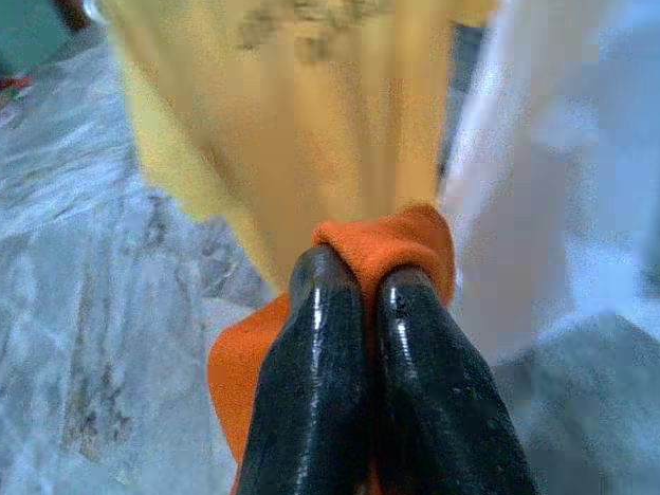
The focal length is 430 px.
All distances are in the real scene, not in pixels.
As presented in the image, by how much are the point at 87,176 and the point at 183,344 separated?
0.760 m

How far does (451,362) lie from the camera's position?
0.061m

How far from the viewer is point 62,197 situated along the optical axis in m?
1.307

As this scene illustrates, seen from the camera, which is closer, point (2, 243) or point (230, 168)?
point (230, 168)

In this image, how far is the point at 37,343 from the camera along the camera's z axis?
3.279 ft

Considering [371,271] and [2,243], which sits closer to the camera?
[371,271]

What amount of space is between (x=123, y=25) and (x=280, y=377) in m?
0.268

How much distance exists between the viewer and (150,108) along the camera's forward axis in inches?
11.31

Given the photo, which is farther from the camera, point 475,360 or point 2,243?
point 2,243

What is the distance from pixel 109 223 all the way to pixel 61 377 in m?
0.440

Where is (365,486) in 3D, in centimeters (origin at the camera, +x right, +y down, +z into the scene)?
(0.5, 3.2, 5.8)

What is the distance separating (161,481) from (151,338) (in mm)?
299

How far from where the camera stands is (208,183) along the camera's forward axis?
339 mm

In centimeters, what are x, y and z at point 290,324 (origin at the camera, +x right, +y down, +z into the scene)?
(-0.6, 1.2, 6.8)

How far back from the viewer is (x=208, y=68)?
0.308 metres

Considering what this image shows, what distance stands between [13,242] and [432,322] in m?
1.491

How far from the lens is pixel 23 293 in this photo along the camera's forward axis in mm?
1100

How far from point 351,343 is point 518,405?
777 mm

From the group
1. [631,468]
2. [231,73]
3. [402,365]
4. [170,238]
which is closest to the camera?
[402,365]

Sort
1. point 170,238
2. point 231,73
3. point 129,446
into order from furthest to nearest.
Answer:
point 170,238 → point 129,446 → point 231,73

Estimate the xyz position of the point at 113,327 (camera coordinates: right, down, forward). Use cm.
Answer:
(-50.4, 18.6, 98.5)

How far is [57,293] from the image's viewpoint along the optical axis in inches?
42.41

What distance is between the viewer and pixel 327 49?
1.243 ft
